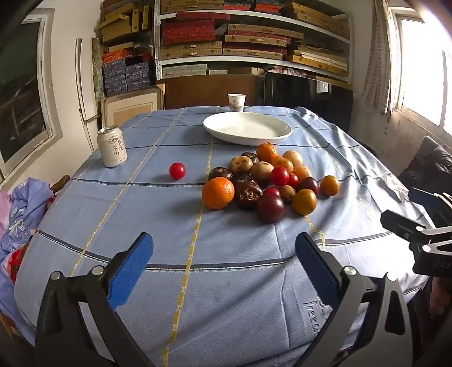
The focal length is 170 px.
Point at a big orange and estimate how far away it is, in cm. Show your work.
Location: (217, 190)
Edges: (205, 205), (229, 180)
Apparent span = √((229 - 205)² + (205 - 180)²) = 35 px
Real span ≈ 4.7 cm
Distance = focal length × real span / apparent span = 170 × 4.7 / 35 = 22.8 cm
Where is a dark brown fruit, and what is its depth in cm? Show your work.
Location: (219, 171)
Edges: (209, 173), (232, 173)
Apparent span = 232 - 209 = 23 px
Real span ≈ 3.9 cm
Distance = focal length × real span / apparent span = 170 × 3.9 / 23 = 28.8 cm
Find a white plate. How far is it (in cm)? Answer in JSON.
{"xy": [237, 128], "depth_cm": 52.7}
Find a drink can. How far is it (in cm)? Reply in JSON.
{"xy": [110, 140], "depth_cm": 31.6}
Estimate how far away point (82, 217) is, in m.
0.222
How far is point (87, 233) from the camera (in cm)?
19.9
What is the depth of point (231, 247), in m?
0.190
